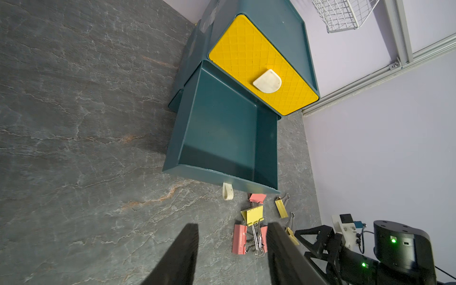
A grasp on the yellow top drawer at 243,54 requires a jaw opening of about 6.6 cm.
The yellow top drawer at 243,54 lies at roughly 21.2 cm from the camera.
